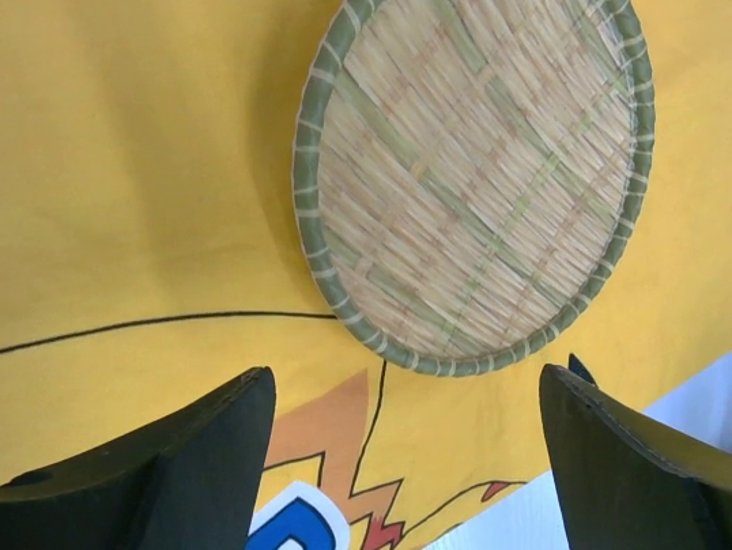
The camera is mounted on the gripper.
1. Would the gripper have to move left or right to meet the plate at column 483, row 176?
Right.
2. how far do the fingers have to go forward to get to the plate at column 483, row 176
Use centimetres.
~10.9 centimetres.
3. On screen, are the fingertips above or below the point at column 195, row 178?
Below.
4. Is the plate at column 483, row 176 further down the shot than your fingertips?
No.
